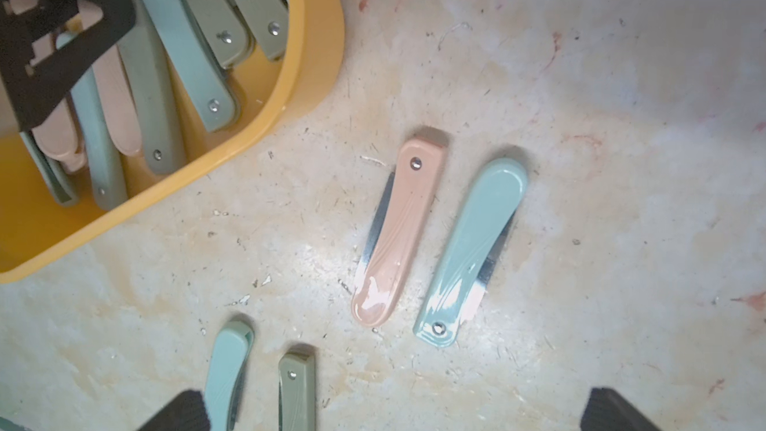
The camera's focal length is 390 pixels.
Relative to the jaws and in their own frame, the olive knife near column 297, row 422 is 0.064 m left, 0.145 m down and 0.087 m forward.
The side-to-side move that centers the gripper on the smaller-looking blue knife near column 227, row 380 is 0.110 m left.
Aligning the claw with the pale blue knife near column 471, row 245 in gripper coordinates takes 0.033 m right and 0.023 m down.
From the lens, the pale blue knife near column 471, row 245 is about 0.185 m away.
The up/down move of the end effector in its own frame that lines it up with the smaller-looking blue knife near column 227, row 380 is 0.129 m down.
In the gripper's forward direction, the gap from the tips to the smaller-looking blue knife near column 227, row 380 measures 0.102 m.
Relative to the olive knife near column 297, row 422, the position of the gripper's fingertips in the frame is higher.
